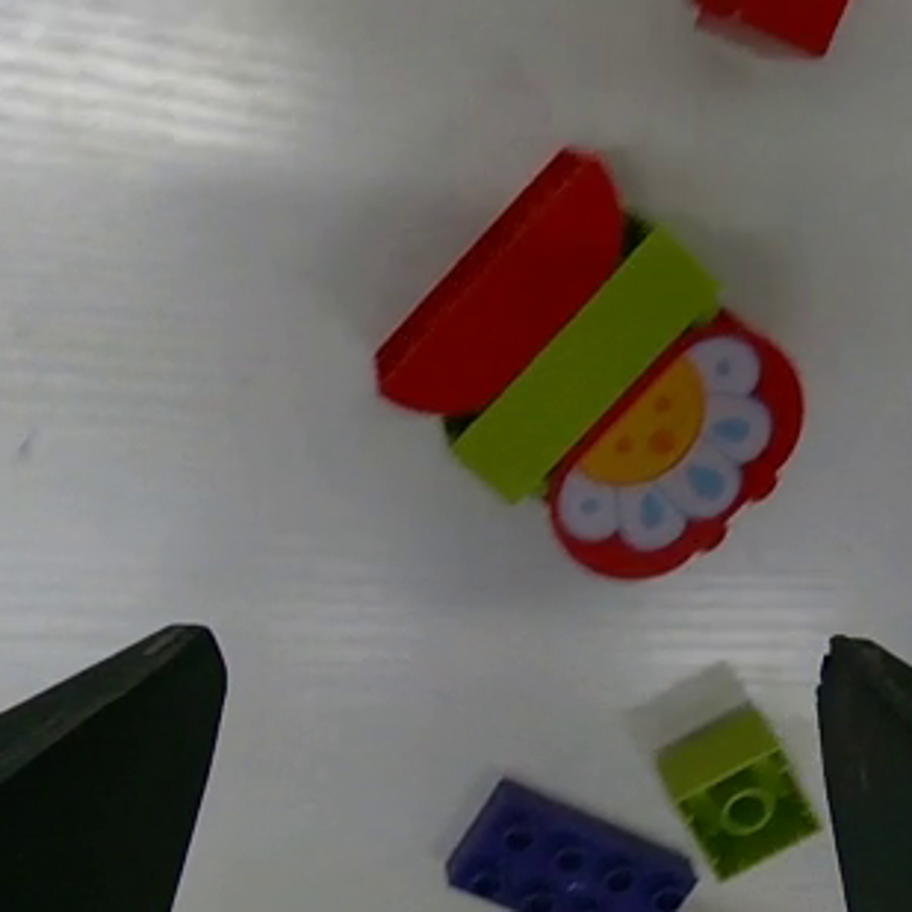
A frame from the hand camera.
**If a laser pointer's dot moved from the purple brick at (535, 857) to the lime brick at (733, 783) on a screen displaying this picture, would it travel right or left?**
right

**Pulling the lime brick at (733, 783) toward the side edge of the photo it's closest to: left or right?**
right

